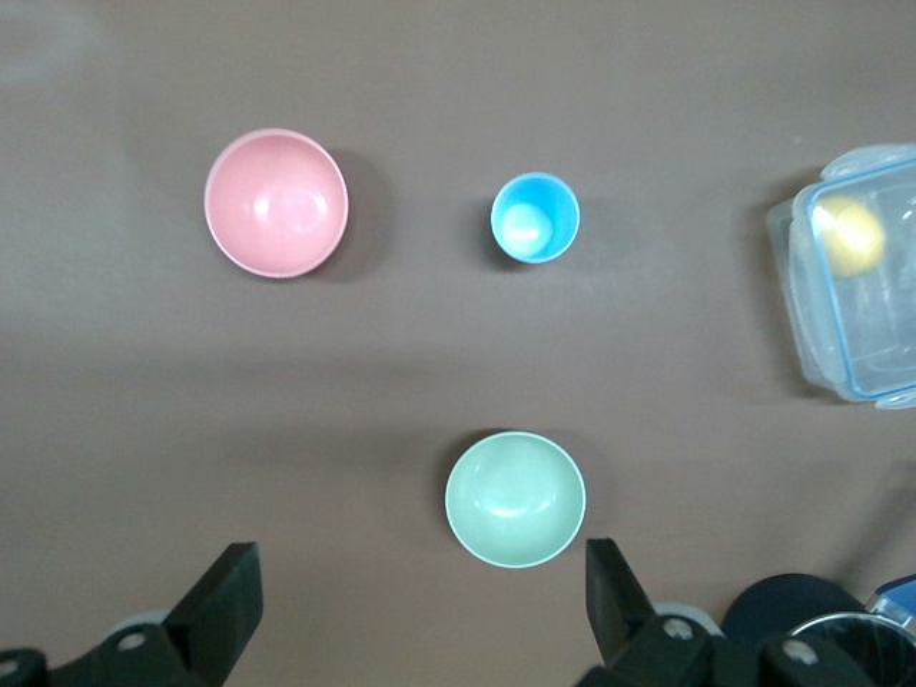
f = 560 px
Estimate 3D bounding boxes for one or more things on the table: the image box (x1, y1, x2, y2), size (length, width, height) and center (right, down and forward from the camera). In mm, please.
blue cup: [491, 172, 580, 263], [81, 78, 41], [74, -121, 539] mm
pink bowl: [205, 129, 348, 278], [136, 128, 43], [-174, -135, 545] mm

